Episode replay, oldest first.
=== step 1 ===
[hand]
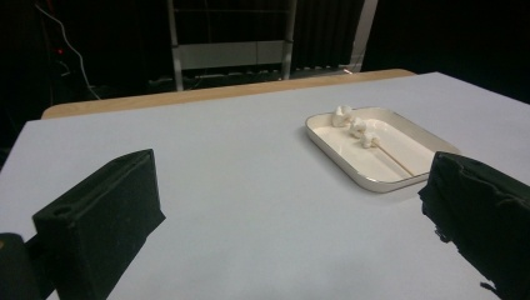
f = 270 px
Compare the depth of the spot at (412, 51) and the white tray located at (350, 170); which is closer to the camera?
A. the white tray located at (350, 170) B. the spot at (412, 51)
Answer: A. the white tray located at (350, 170)
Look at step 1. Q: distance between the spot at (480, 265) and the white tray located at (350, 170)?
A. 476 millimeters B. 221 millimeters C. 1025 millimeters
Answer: B. 221 millimeters
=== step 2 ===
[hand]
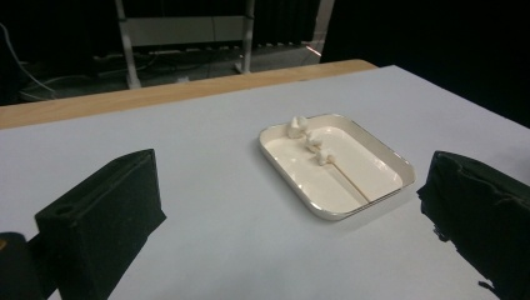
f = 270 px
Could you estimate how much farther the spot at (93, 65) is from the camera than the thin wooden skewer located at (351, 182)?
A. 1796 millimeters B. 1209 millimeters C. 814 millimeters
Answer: B. 1209 millimeters
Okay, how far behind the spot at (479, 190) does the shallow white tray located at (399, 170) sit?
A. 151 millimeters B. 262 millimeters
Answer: B. 262 millimeters
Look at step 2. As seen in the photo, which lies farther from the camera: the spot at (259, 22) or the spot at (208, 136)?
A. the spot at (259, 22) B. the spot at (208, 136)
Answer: A. the spot at (259, 22)
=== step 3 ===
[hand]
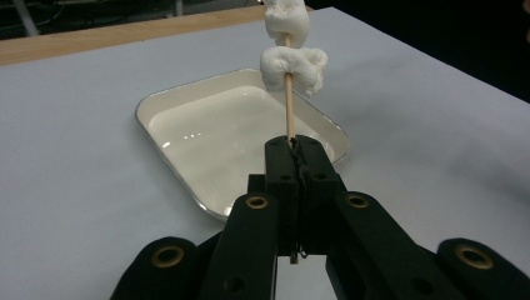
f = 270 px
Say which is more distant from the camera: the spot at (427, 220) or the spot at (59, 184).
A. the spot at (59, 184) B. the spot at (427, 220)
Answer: B. the spot at (427, 220)
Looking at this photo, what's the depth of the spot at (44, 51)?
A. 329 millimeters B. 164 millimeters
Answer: A. 329 millimeters
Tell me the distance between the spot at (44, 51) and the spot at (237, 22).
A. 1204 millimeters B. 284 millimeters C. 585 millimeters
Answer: B. 284 millimeters
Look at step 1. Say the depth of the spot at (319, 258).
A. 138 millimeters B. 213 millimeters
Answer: B. 213 millimeters
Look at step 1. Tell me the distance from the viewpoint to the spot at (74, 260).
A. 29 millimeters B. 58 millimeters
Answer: B. 58 millimeters
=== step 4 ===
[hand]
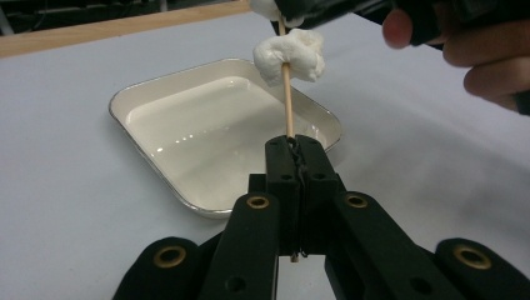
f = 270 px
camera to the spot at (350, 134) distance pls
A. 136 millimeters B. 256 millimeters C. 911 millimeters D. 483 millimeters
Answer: B. 256 millimeters
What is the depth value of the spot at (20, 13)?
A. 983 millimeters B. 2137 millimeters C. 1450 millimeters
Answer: C. 1450 millimeters
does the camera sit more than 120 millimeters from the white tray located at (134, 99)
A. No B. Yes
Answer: B. Yes
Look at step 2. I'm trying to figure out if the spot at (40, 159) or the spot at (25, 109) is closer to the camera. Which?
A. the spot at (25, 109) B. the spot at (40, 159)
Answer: B. the spot at (40, 159)
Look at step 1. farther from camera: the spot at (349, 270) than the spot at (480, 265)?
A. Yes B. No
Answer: A. Yes
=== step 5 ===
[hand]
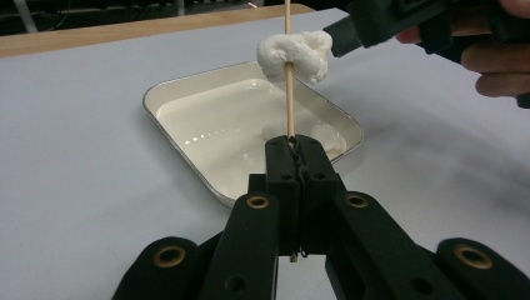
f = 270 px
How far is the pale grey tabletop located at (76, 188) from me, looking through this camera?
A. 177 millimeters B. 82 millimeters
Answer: A. 177 millimeters
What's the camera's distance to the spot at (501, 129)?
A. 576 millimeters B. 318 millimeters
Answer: B. 318 millimeters
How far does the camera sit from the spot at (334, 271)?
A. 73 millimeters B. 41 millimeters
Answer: A. 73 millimeters
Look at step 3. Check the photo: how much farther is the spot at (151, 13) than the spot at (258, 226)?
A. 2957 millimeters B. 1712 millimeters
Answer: B. 1712 millimeters
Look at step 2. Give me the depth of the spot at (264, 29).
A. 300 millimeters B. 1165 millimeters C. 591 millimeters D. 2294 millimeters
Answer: D. 2294 millimeters
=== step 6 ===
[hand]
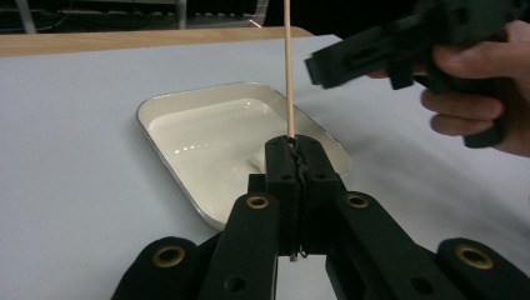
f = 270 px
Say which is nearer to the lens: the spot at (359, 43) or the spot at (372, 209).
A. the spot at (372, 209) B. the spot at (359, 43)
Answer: A. the spot at (372, 209)
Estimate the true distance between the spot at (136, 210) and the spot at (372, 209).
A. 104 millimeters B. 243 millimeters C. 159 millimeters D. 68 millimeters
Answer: C. 159 millimeters
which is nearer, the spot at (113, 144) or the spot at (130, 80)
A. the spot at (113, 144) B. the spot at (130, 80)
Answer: A. the spot at (113, 144)
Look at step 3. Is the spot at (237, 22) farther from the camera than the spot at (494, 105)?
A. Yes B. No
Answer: A. Yes
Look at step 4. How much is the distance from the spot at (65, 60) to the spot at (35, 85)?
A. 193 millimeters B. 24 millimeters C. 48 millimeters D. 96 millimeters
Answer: C. 48 millimeters
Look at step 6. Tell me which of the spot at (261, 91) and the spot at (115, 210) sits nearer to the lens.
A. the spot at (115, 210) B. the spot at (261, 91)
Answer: A. the spot at (115, 210)
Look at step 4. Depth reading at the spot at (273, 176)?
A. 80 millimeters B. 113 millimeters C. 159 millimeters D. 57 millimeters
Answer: A. 80 millimeters
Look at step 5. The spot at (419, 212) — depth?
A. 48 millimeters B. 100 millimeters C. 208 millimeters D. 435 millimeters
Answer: C. 208 millimeters
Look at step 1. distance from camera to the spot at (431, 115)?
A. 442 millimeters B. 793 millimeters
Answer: A. 442 millimeters
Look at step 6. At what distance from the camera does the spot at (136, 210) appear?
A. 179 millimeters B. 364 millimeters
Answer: A. 179 millimeters
